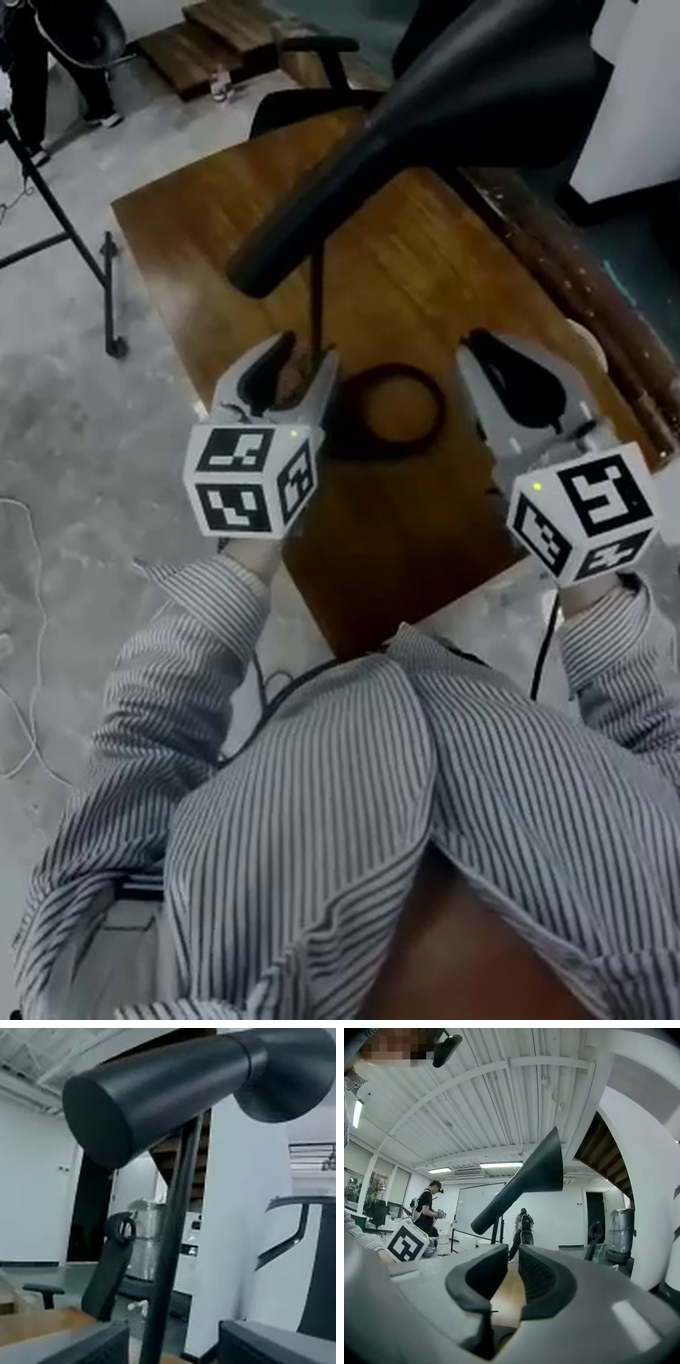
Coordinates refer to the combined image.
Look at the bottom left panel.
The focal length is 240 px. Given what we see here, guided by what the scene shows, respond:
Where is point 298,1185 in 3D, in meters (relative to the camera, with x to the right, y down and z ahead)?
(2.842, -0.245, 4.888)

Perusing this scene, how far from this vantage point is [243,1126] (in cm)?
164.4

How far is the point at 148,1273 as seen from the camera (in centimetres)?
244.2

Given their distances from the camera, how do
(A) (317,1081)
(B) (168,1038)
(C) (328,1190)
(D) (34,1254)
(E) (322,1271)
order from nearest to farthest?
(A) (317,1081) < (E) (322,1271) < (B) (168,1038) < (D) (34,1254) < (C) (328,1190)

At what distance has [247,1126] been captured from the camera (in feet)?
5.640

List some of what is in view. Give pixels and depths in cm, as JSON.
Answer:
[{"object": "pole", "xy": [164, 1268], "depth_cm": 12.0}]

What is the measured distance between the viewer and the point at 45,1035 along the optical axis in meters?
2.188

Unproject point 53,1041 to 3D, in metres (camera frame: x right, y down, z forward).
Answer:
(-1.261, -1.714, 2.293)

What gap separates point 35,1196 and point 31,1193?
0.087m

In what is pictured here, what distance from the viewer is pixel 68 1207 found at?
3.686 m

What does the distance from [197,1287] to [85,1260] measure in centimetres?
332.7

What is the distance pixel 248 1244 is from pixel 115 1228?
112.0 centimetres

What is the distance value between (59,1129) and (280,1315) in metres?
3.727

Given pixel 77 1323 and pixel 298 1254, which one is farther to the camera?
pixel 298 1254

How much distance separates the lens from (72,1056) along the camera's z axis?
2.204m

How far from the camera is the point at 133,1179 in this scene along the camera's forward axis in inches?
175.58

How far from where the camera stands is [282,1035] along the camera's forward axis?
18.8 cm

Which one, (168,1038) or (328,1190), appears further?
(328,1190)
